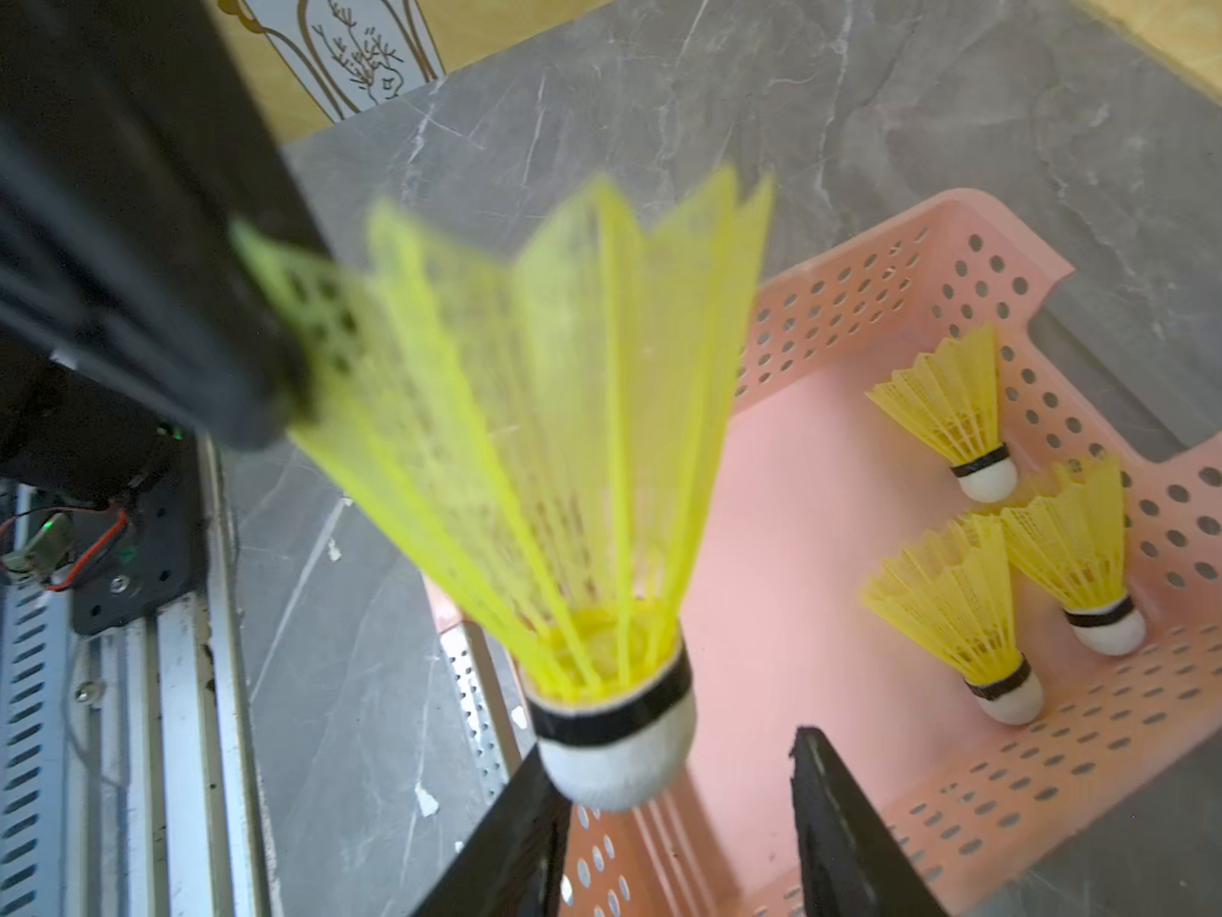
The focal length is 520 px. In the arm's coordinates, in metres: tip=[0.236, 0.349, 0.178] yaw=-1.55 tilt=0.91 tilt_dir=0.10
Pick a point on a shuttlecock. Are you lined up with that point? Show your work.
Shuttlecock: at (937, 396)
Where the gripper would land if lowered vertically: (674, 757)
Error right in the image ≈ 0.117 m
Error up in the image ≈ 0.145 m
Image right, in the arm's axes = (cos(yaw), sin(yaw)) = (cos(-1.55), sin(-1.55)) = (0.021, -1.000)
Image up, in the arm's axes = (-sin(yaw), cos(yaw)) = (1.000, 0.021)
Move = error right × image right + error up × image up = 0.117 × (0.021, -1.000) + 0.145 × (1.000, 0.021) = (0.147, -0.114) m
Target = tip + move = (0.236, 0.349) + (0.147, -0.114) = (0.383, 0.235) m
Length of the move = √(0.147² + (-0.114)²) = 0.186 m
Lined up (within 0.02 m)? 0.186 ≥ 0.02, so no
